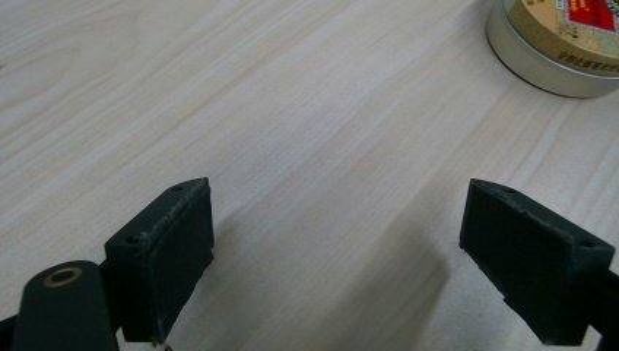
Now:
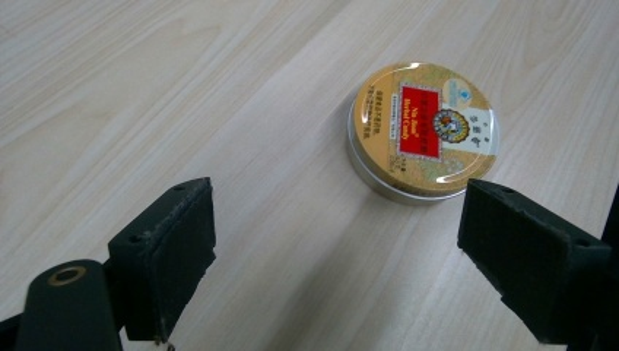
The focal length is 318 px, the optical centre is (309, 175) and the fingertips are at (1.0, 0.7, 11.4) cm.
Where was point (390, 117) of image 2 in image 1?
out of view
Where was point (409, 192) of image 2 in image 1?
[578, 64]
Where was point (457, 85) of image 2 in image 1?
out of view
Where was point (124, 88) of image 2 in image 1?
out of view
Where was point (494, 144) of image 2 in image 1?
out of view
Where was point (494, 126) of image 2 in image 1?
out of view
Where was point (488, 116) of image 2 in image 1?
out of view
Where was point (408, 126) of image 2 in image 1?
[576, 0]
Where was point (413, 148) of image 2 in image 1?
[585, 19]
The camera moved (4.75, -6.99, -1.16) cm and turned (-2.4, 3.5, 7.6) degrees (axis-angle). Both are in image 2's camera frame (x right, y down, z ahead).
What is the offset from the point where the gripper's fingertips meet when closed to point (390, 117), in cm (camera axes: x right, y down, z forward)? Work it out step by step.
Match in image 1: out of view, so can't triangulate
Depth ≈ 14.8 cm
Right of the camera = (x − centre x) × depth ÷ focal length = (390 − 309) × 14.8 ÷ 318 = 3.8 cm
Down from the camera = (y − centre y) × depth ÷ focal length = (117 − 175) × 14.8 ÷ 318 = -2.7 cm
From the fingertips = (right, down, depth) − fingertips = (3.8, -2.7, 14.8) − (1.0, 0.7, 11.4) = (2.8, -3.4, 3.4) cm
Would closing now pinch that exact spot? no
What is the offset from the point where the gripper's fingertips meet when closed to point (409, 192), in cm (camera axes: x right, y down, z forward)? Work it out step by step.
Match in image 1: (578, 64)
Lens distortion: small
With the camera's turn undone = (578, 64) rotated by (2.4, -3.5, -7.6) degrees = (534, 22)
Parallax in y = 22 − 192 = -170 px
Pixels from centre = 22 − 175 = -153 px
Depth = (focal length × move down − pixels from centre × move ahead) ÷ parallax = (318 × (-6.99) − (-153) × (-1.16)) ÷ (-170) = (-2222.82 − 177.48) ÷ (-170) = -2400.3 ÷ (-170) = 14.1 cm
Right of the camera = (x − centre x) × depth ÷ focal length = (409 − 309) × 14.1 ÷ 318 = 4.4 cm
Down from the camera = (y − centre y) × depth ÷ focal length = (192 − 175) × 14.1 ÷ 318 = 0.8 cm
From the fingertips = (right, down, depth) − fingertips = (4.4, 0.8, 14.1) − (1.0, 0.7, 11.4) = (3.4, 0.1, 2.7) cm
Would closing now pinch that exact spot? no
